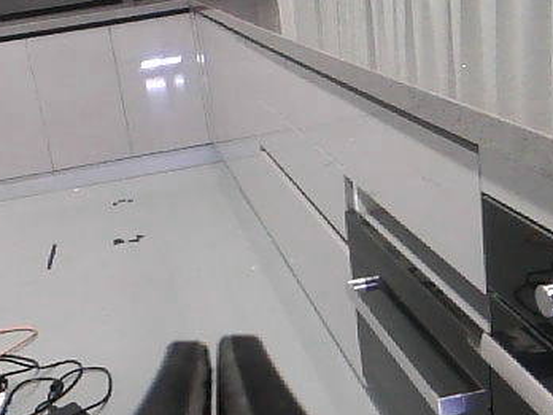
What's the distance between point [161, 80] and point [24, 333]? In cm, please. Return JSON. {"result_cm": 197.1}
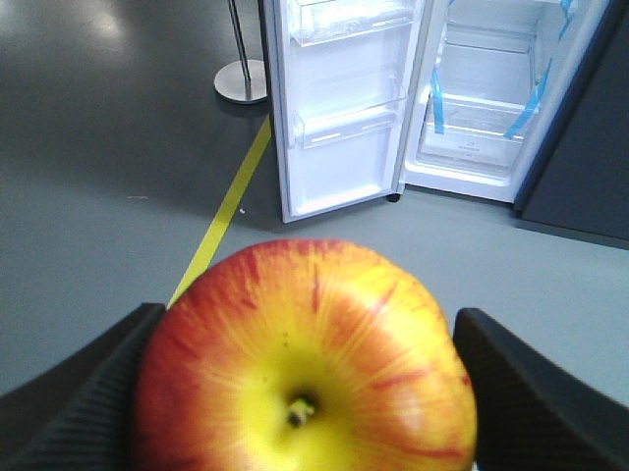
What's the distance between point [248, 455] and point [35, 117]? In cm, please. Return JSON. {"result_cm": 216.3}
